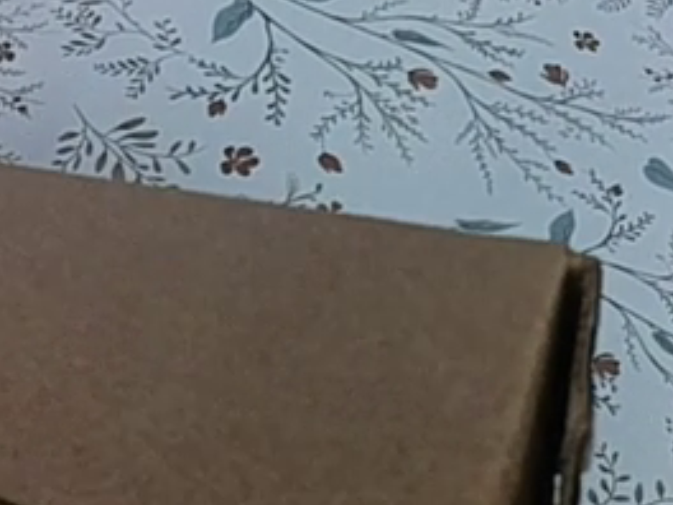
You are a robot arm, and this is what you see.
If I'm looking through this camera, how far away is the spot at pixel column 207, row 462? (in mm) Roughly is fine. Say it as you would aloud.
Sixty-three millimetres.
Compare the spot at pixel column 31, row 417 with the spot at pixel column 376, row 67: which one is closer to the camera?
The spot at pixel column 31, row 417.
What's the camera's distance to the spot at pixel column 419, row 80? (in mm) Roughly is fine. Say it as you would aloud.
Four hundred thirteen millimetres.
Who's farther from the camera here, the spot at pixel column 141, row 164 or the spot at pixel column 572, row 100?
The spot at pixel column 572, row 100.
i need the depth for the spot at pixel column 358, row 422
(in mm) Roughly is fine. Say it as you would aloud.
Sixty-five millimetres.
